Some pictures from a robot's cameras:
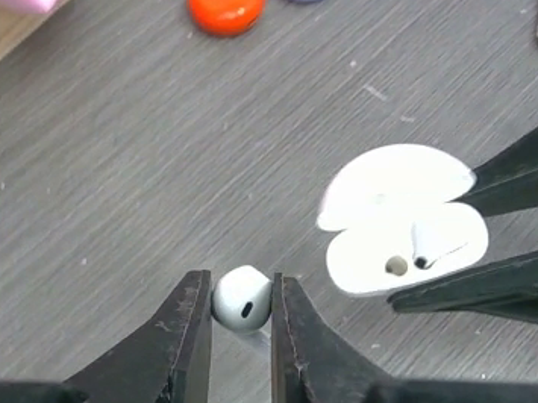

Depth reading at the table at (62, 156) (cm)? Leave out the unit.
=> 35.5
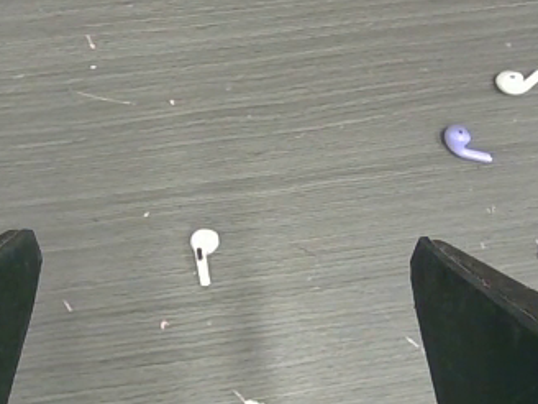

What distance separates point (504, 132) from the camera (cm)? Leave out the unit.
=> 41.4
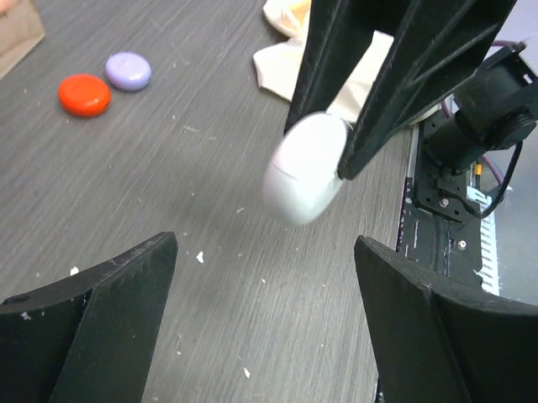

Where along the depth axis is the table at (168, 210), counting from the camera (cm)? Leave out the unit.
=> 32.0
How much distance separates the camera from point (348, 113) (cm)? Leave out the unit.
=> 43.2
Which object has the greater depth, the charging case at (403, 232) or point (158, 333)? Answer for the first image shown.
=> charging case at (403, 232)
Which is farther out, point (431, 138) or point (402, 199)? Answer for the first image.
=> point (431, 138)
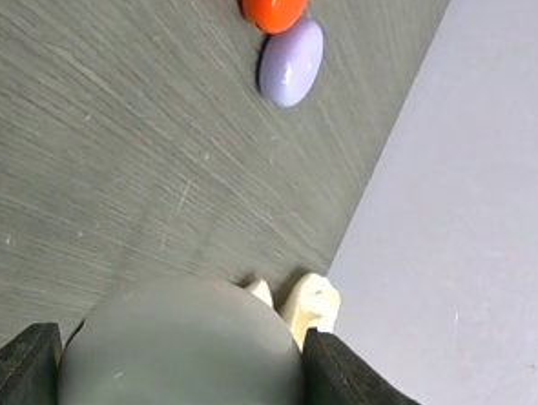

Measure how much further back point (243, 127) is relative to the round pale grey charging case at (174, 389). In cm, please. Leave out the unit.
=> 27.7
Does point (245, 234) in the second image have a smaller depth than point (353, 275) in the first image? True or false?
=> False
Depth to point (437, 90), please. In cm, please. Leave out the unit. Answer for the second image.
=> 41.6
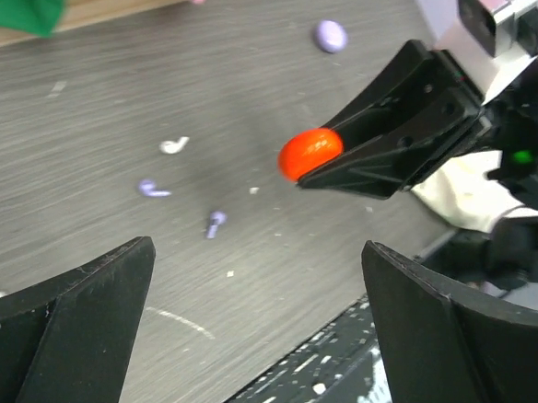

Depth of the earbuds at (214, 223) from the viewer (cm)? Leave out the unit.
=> 40.5
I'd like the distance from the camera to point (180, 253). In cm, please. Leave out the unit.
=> 39.0
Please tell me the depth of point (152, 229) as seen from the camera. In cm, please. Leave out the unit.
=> 38.2
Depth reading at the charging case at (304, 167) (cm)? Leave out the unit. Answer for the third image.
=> 11.5
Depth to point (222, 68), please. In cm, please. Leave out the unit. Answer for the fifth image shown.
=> 46.9
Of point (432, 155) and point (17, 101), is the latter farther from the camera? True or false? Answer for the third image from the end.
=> False
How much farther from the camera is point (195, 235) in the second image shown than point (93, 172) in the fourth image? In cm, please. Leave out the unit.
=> 9.1
